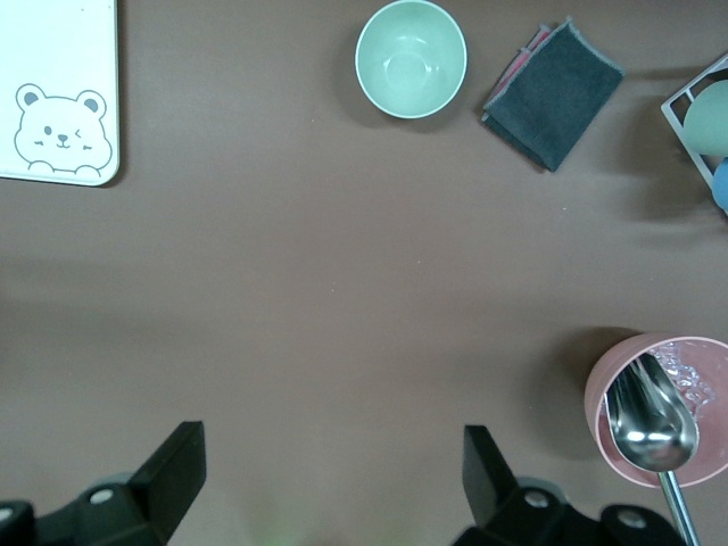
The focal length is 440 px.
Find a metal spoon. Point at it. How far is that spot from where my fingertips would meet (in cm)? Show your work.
Where the fingertips would meet: at (337, 435), depth ≈ 16.4 cm
Metal spoon: at (651, 424), depth ≈ 53.5 cm
Ahead = object depth - fingertip depth = 53.5 - 16.4 = 37.1 cm
Right of the fingertips ≈ 35.9 cm
Down from the fingertips ≈ 12.4 cm
Distance = √(ahead² + right² + down²) = √(37.1² + 35.9² + 12.4²) = 53.1 cm
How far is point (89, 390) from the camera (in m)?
0.592
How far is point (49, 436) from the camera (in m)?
0.604
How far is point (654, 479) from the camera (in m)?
0.531
